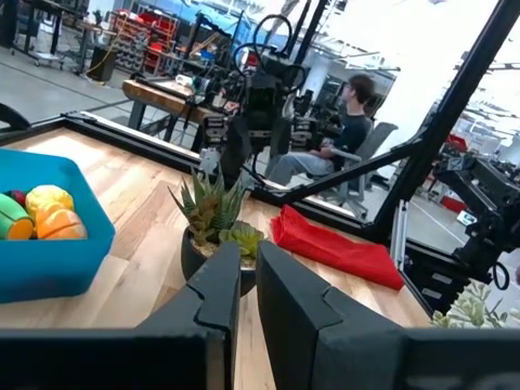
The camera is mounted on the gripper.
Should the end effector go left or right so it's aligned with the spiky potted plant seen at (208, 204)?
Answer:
Left.
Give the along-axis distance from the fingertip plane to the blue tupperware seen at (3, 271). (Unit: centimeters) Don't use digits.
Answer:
Fourteen centimetres.
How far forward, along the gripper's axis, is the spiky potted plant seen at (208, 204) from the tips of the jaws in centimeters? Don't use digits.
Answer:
Twenty-six centimetres.
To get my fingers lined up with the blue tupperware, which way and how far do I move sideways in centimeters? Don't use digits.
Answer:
Left eighteen centimetres.
